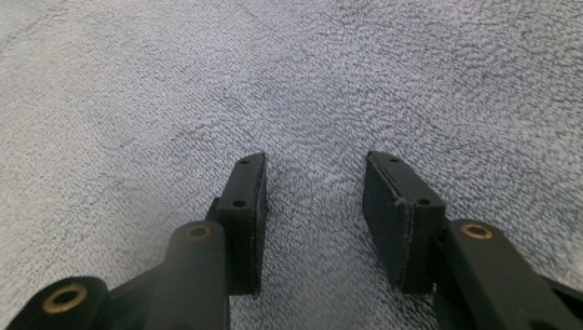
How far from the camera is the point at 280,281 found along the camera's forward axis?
0.115 m

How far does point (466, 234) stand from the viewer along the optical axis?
0.068m

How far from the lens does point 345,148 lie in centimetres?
12.2

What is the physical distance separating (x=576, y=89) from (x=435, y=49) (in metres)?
0.055

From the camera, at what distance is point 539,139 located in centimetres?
12.3

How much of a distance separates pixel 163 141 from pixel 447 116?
126 mm

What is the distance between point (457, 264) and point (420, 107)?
0.072 metres

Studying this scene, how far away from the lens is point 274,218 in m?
0.115

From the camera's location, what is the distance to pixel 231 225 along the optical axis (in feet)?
0.247

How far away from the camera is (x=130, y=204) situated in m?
0.140

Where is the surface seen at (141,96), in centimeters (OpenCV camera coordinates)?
(-8.0, -3.6, 16.9)

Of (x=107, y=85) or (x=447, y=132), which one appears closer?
(x=447, y=132)

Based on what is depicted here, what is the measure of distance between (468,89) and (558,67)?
3.6 cm

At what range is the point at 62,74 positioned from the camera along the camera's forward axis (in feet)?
0.616

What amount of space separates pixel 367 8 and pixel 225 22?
3.01 inches

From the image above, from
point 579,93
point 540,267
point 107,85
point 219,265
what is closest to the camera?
point 219,265

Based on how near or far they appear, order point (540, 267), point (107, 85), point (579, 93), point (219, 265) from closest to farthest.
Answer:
point (219, 265) → point (540, 267) → point (579, 93) → point (107, 85)

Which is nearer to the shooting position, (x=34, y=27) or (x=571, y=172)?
(x=571, y=172)

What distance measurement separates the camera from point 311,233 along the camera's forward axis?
0.352 ft

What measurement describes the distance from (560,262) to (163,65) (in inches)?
7.30

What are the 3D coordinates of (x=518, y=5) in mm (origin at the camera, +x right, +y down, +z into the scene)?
(103, -73, 145)

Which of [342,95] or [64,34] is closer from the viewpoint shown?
[342,95]

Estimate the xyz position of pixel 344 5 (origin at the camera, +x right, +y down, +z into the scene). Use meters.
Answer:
(0.027, -0.082, 0.164)
